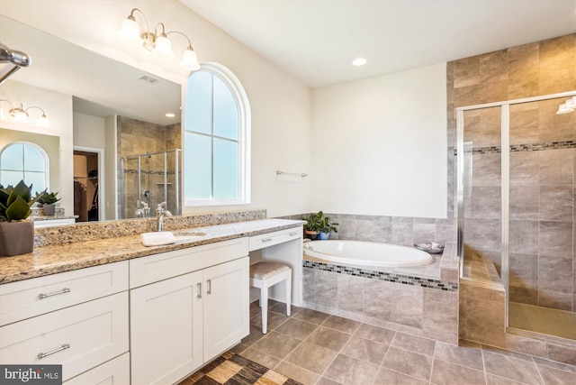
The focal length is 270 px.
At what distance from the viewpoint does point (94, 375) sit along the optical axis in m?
1.19

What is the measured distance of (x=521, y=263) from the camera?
111 inches

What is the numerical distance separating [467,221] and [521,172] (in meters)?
0.71

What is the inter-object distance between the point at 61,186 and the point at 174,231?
0.75m

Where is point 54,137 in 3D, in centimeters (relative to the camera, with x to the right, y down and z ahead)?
(-130, -31, 150)

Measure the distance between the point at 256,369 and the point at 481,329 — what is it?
176 cm

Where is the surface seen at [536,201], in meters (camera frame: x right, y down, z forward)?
(2.56, 0.09, 2.76)

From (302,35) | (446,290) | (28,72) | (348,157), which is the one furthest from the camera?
(348,157)

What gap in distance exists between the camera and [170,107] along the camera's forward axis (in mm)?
2094

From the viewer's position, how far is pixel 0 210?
4.10ft

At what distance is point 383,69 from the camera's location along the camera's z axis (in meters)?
3.25

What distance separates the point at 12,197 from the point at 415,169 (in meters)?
3.47

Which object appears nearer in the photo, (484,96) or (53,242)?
(53,242)

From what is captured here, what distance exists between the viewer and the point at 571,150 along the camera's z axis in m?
2.62

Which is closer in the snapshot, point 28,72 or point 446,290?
point 28,72

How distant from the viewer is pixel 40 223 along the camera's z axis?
56.7 inches

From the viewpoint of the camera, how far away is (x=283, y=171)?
332 cm

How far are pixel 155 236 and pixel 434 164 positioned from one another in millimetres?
2985

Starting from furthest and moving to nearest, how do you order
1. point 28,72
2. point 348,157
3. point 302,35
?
point 348,157, point 302,35, point 28,72

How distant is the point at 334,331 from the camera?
7.49ft

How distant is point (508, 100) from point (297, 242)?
2.58 m

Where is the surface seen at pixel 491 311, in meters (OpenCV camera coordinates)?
(1.59, 0.92, 2.09)

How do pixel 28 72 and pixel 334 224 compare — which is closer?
pixel 28 72
